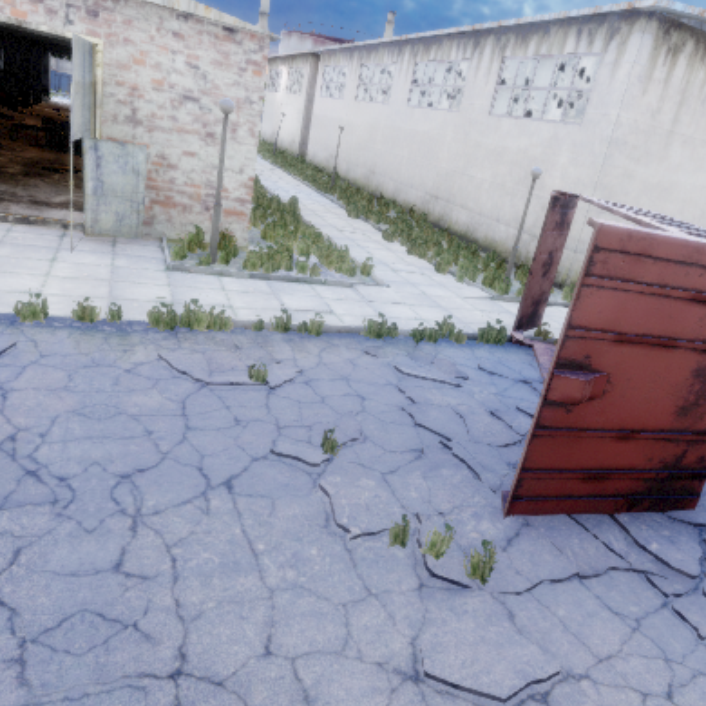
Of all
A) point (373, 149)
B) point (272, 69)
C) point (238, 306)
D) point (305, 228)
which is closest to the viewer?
point (238, 306)

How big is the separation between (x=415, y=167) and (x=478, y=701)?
26693mm

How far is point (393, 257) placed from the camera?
1788cm

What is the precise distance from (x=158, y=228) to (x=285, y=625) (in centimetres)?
1229

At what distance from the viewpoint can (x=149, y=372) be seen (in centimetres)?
782

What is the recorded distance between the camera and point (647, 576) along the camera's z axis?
542 centimetres

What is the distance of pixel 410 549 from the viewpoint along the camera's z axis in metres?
5.32

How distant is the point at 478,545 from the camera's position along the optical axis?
5.49 meters

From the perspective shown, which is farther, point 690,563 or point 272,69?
point 272,69

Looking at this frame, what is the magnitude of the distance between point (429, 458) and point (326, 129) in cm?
3834

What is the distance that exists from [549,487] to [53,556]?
14.9 feet

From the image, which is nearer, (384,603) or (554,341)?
(384,603)

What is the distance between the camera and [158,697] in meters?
3.68

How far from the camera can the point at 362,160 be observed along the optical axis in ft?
113

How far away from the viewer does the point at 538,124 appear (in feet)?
63.6

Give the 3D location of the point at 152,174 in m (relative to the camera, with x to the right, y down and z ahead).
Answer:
(-4.65, -4.21, 14.18)

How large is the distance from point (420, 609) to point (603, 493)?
2741 millimetres

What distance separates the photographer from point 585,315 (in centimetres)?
520

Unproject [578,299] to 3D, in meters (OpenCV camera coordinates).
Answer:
(2.06, -0.48, 5.11)

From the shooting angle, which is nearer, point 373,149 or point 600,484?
point 600,484

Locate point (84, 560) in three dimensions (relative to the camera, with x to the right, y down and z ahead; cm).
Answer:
(-204, 160, 464)

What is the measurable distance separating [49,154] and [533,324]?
20208 millimetres

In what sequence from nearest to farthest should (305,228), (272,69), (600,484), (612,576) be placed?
(612,576), (600,484), (305,228), (272,69)
